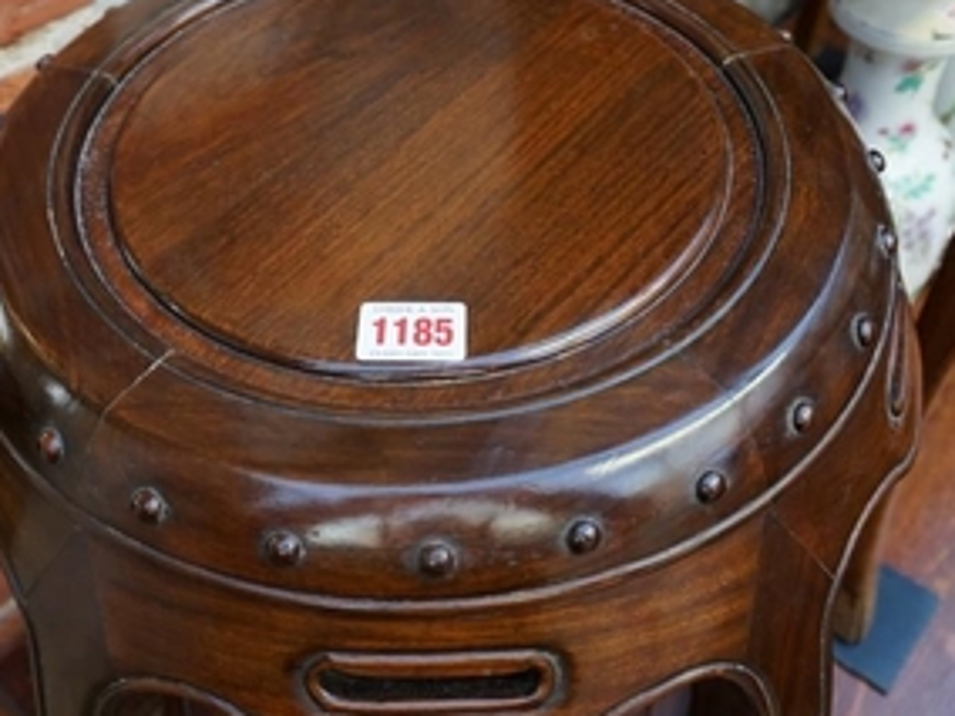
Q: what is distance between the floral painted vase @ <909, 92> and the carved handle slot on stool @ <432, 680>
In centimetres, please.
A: 56.4
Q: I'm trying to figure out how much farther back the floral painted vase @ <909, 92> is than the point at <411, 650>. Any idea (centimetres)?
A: 44.3
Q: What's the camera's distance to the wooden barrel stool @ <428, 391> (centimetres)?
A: 64.0
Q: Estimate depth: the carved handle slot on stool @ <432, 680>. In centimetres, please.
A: 65.3
